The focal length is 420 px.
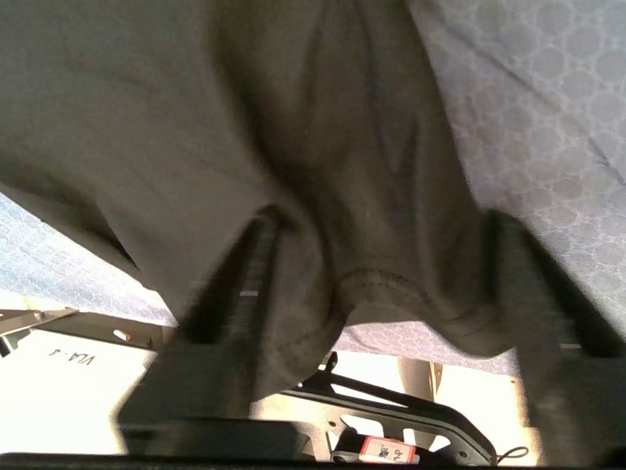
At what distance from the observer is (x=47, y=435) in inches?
14.48

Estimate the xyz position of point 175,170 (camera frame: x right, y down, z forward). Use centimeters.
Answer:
(-5.0, -2.4, 15.6)

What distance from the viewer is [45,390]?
1.321ft

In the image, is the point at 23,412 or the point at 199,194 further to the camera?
the point at 23,412

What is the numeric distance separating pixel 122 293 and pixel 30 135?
4.38 inches

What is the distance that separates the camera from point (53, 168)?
17.5 cm

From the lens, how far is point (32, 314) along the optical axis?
517mm

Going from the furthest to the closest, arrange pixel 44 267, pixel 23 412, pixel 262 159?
pixel 23 412 → pixel 44 267 → pixel 262 159

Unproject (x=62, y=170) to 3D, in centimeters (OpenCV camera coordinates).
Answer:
(-9.9, -2.6, 17.4)

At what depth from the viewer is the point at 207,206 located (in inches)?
6.23

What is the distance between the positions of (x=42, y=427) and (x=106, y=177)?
0.311 metres

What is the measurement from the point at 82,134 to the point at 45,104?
1.5 centimetres

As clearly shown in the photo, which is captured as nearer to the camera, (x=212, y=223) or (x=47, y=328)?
(x=212, y=223)

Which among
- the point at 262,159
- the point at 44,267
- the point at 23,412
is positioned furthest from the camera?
the point at 23,412

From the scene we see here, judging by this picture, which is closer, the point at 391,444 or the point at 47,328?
the point at 391,444

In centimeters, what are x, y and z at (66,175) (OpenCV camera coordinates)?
(-9.8, -2.4, 17.6)

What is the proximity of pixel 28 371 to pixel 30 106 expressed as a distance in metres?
0.363

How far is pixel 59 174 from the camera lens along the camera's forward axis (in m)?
0.176

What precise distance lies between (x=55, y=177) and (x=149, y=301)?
0.307 ft

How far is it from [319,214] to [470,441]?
9.02 inches

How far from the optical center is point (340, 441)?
326 mm

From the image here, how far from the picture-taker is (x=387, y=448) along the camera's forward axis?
30.1cm

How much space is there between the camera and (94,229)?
7.41 inches
